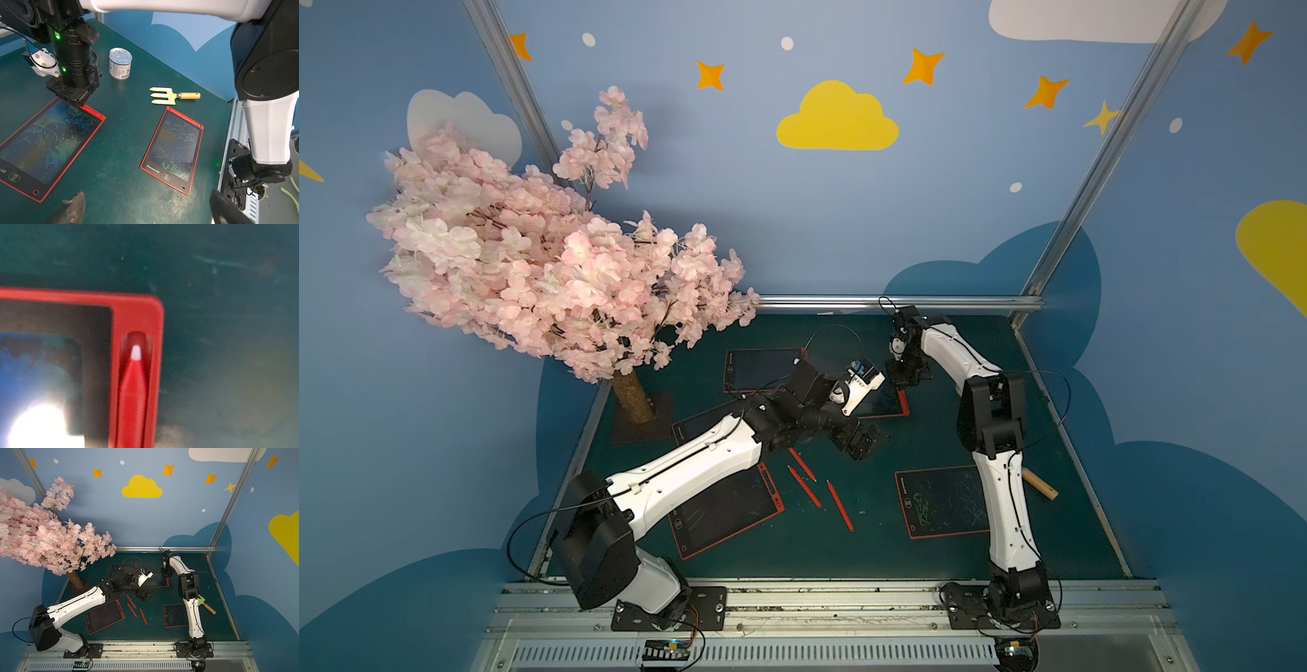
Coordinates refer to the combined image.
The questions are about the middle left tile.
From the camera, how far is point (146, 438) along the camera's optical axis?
0.286ft

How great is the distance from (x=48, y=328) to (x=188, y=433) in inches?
2.33

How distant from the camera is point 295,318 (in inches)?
3.28

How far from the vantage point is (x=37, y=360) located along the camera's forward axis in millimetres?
75

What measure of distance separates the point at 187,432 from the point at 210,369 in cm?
2.4

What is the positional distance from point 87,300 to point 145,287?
0.017 meters

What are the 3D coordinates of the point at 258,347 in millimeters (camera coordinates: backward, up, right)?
(-85, -4, 34)

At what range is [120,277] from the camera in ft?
0.245

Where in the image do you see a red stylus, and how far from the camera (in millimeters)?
(132,412), 78 millimeters

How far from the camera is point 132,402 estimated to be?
7.8cm

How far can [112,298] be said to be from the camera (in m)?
0.073

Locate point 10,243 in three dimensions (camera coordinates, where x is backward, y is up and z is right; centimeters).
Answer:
(-6.9, 2.5, -4.0)

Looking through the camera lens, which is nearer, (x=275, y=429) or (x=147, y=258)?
(x=147, y=258)

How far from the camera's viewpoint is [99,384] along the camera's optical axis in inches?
3.13

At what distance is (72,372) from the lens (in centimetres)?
7.8

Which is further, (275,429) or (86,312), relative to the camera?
(275,429)

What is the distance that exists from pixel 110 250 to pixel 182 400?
0.168 feet

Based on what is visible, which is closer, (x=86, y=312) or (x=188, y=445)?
(x=86, y=312)
